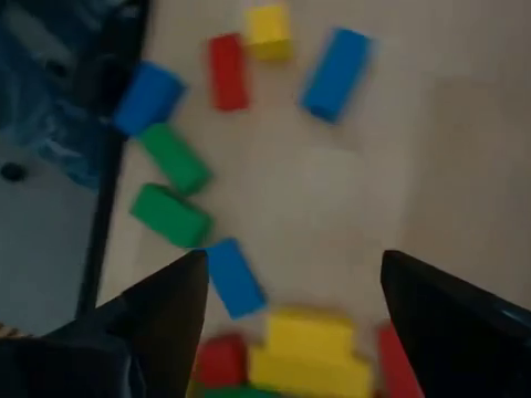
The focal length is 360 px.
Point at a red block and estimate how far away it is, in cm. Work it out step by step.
Pixel: (227, 59)
Edges: (224, 35), (231, 109)
Apparent size = √((231 - 224)² + (109 - 35)²) = 74 px
True size ≈ 6.0 cm
Distance = focal length × true size / apparent size = 360 × 6.0 / 74 = 29.2 cm
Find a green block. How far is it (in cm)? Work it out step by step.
Pixel: (185, 169)
Edges: (147, 128), (201, 188)
Apparent size = √((201 - 147)² + (188 - 128)²) = 81 px
True size ≈ 6.5 cm
Distance = focal length × true size / apparent size = 360 × 6.5 / 81 = 28.9 cm
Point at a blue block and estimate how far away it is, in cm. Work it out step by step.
Pixel: (347, 54)
Edges: (317, 116), (357, 32)
Apparent size = √((357 - 317)² + (116 - 32)²) = 93 px
True size ≈ 6.5 cm
Distance = focal length × true size / apparent size = 360 × 6.5 / 93 = 25.2 cm
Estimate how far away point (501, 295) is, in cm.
25.2
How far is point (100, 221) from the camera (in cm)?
32.4
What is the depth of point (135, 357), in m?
0.06
